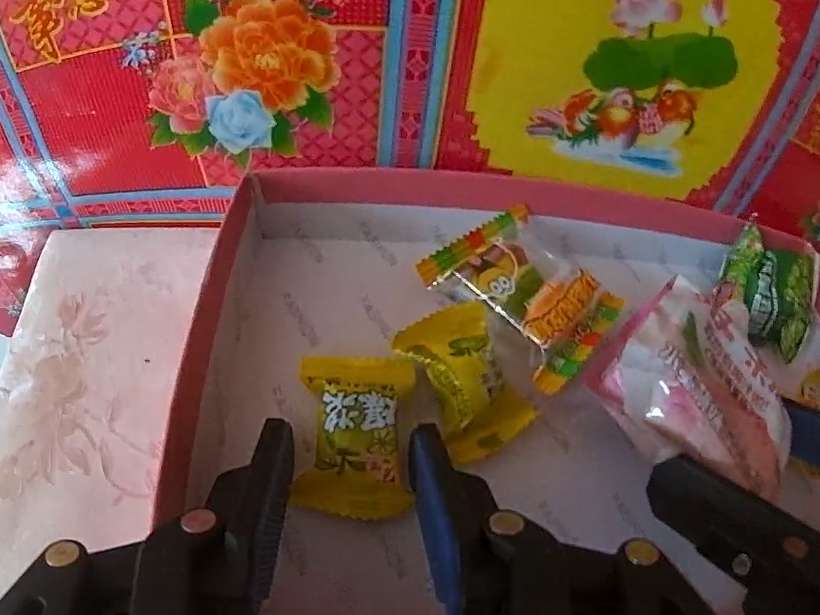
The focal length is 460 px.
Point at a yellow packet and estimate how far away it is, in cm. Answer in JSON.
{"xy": [351, 479], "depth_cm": 11.0}
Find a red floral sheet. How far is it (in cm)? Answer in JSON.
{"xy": [56, 17], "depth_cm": 10.0}
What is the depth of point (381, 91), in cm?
12.8
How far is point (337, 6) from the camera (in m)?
0.105
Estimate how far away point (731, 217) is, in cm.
14.7
